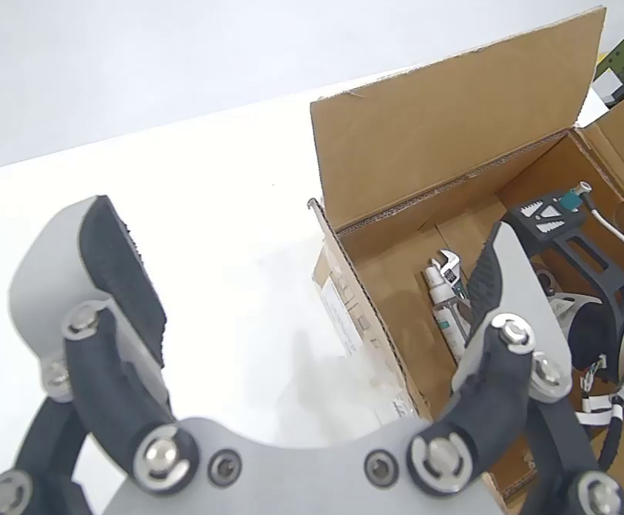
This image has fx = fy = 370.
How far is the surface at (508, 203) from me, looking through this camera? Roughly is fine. I'd say 52 cm.
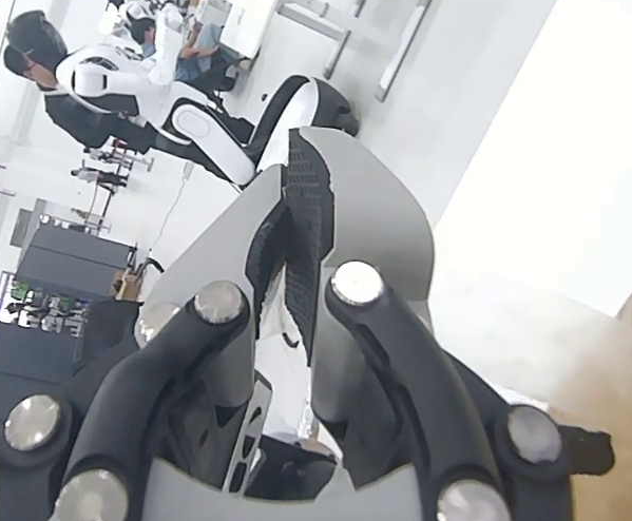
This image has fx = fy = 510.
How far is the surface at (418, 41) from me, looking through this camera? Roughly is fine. I'd say 197 cm.
